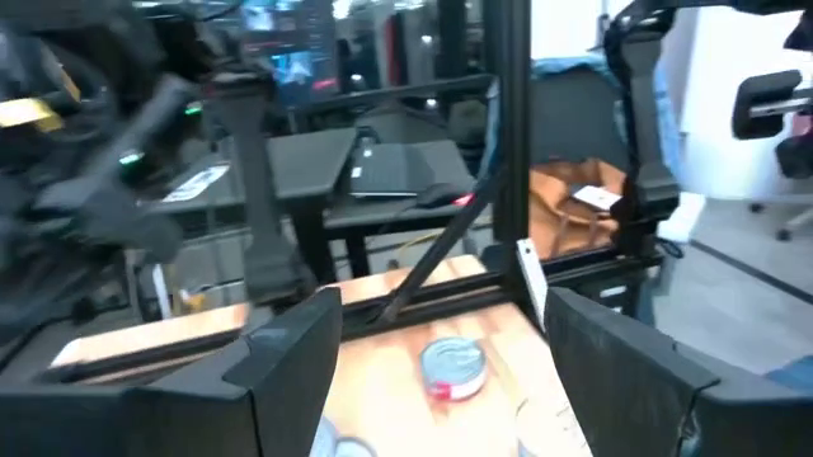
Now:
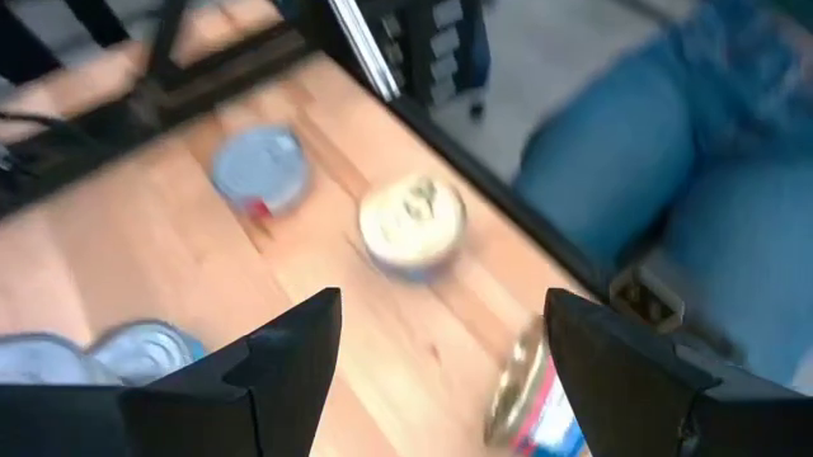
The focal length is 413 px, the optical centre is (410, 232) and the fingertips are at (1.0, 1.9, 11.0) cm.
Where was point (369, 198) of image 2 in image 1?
[525, 409]
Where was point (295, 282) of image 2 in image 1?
[456, 453]
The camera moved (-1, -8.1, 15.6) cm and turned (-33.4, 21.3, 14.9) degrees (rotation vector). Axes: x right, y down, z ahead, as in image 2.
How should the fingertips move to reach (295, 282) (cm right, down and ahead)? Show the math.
Same point in image 1: (456, 453)
Lens distortion: small
Corrected for the turn = (456, 453) rotated by (33.4, -21.3, -14.9) degrees = (321, 198)
Disparity in y = 198 - 282 = -84 px
Pixels from centre = 198 - 232 = -34 px
Depth = (focal length × move down - pixels from centre × move ahead) / disparity = (413 × (-8.1) - (-34) × 15.6) / (-84) = (-3345.3 - (-530.4)) / (-84) = -2814.9 / (-84) = 33.5 cm
Right of the camera = (x - centre x) × depth / focal length = (295 - 410) × 33.5 / 413 = -9.3 cm
Down from the camera = (y - centre y) × depth / focal length = (282 - 232) × 33.5 / 413 = 4.1 cm
From the fingertips = (right, down, depth) - fingertips = (-9.3, 4.1, 33.5) - (1.0, 1.9, 11.0) = (-10.3, 2.2, 22.5) cm
Between the fingers? no
